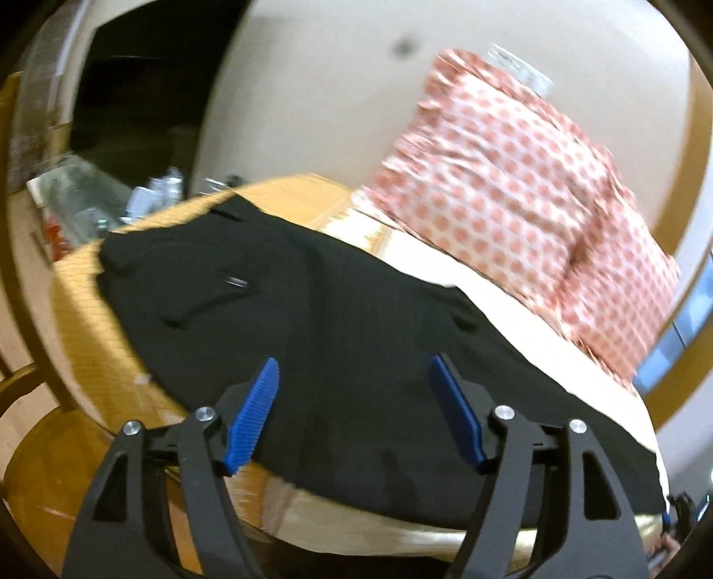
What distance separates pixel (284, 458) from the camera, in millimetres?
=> 124
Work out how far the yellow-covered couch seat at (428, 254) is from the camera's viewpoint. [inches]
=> 18.6
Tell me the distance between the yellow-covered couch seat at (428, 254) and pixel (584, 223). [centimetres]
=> 40.0
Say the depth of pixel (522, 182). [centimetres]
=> 44.3
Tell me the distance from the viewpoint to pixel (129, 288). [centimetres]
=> 13.7
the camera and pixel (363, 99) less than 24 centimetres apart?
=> no
